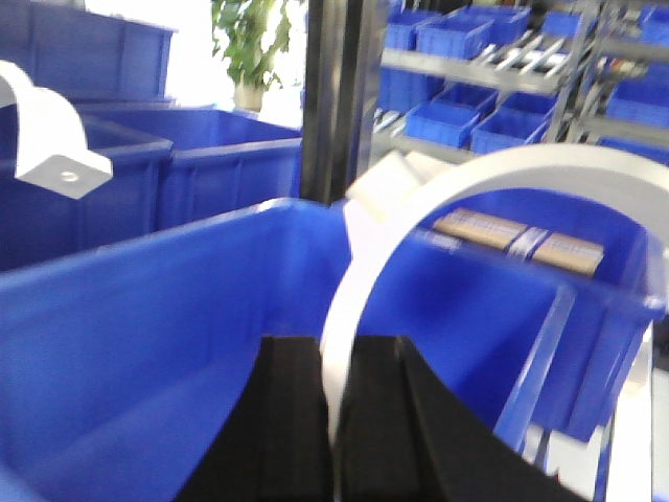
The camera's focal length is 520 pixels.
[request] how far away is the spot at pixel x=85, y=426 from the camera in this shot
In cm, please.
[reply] About 43.1 centimetres.
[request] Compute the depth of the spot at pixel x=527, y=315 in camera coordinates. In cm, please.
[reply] 48.7 centimetres or so.
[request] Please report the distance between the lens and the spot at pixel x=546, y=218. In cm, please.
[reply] The depth is 89.2 centimetres.
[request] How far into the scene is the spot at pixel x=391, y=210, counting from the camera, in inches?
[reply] Somewhere near 4.4 inches.
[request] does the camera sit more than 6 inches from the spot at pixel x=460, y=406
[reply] no
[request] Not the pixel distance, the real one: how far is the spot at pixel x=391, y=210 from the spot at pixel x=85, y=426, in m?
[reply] It's about 0.419 metres.
